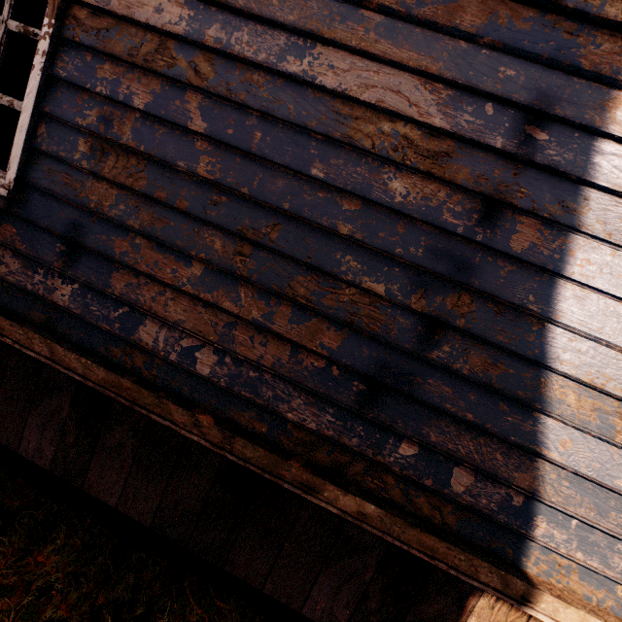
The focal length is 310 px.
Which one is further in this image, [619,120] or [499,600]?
[499,600]

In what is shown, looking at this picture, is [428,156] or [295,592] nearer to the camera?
[428,156]

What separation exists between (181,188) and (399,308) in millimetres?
1396

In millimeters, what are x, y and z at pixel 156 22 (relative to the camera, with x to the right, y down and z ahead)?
(-840, -1572, 1696)

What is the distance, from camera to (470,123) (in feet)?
4.92

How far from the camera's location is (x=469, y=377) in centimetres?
160

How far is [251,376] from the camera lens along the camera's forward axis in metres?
1.81

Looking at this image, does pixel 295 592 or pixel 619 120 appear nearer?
pixel 619 120

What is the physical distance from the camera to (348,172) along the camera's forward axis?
1613 millimetres

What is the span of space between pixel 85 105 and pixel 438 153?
79.5 inches

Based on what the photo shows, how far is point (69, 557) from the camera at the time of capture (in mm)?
1945

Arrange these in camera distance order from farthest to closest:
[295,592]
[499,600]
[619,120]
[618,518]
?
[295,592], [499,600], [618,518], [619,120]

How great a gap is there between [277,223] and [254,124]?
1.76 ft

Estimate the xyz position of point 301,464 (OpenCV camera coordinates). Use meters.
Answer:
(-0.05, 0.86, 1.74)

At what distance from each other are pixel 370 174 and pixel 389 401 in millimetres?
1206

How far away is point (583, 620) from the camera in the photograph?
1531 millimetres

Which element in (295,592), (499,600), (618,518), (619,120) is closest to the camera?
(619,120)

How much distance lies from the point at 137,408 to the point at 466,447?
1854 mm

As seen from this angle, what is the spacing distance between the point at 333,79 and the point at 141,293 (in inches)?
62.6

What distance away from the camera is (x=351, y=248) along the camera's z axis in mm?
1654

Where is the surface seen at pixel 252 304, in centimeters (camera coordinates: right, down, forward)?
(-33, -4, 176)

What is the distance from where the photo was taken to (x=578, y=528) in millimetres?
1599

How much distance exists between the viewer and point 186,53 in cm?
170
